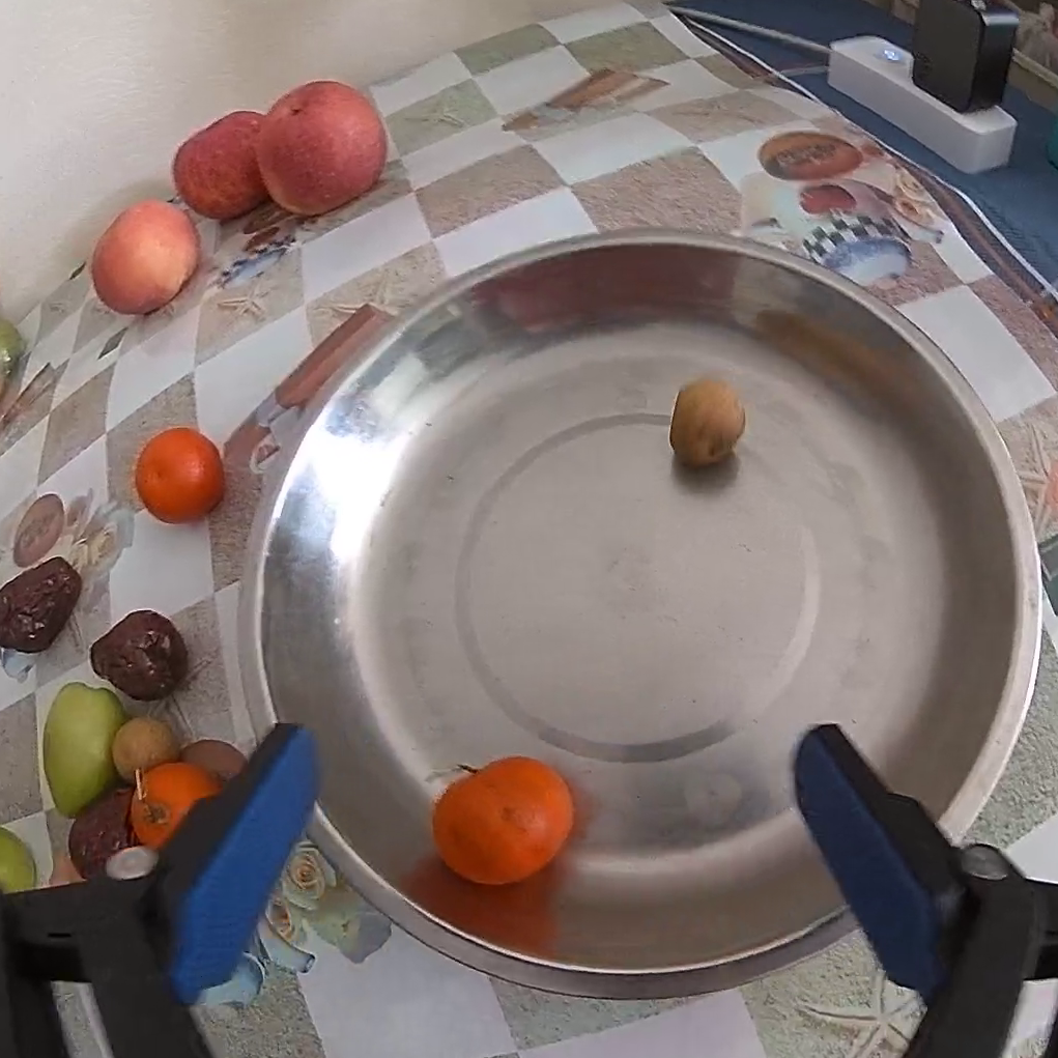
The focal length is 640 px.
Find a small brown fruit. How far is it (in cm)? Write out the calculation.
Pixel: (707, 436)
Edge pixels: (670, 424), (745, 424)
Apparent span = 745 − 670 = 75 px
Real span ≈ 2.3 cm
Distance from the camera = focal length × real span ÷ apparent span = 640 × 2.3 ÷ 75 = 19.6 cm
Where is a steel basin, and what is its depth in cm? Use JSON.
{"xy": [896, 343], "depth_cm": 17.1}
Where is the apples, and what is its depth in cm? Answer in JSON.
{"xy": [320, 146], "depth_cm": 26.4}
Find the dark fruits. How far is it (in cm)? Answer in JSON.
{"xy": [139, 654], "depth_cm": 19.0}
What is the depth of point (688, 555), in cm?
19.2
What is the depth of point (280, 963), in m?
0.166
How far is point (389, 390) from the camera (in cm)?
21.3
